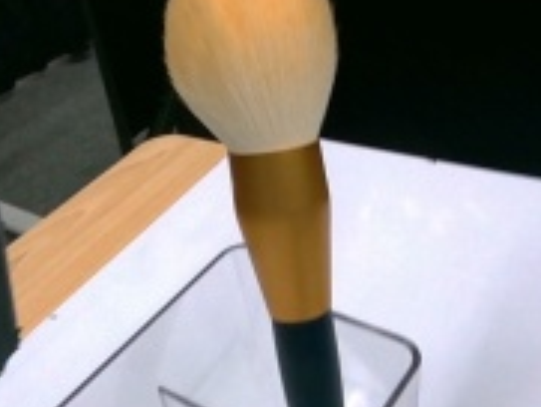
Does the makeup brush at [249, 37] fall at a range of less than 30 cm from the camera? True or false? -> True
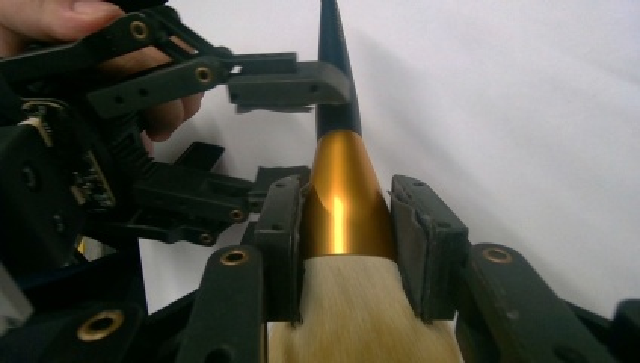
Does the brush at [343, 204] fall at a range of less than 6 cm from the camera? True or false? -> False
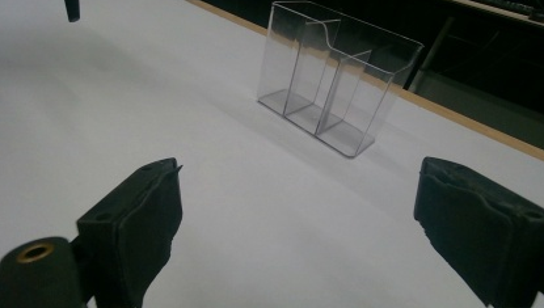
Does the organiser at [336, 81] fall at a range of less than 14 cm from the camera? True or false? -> False
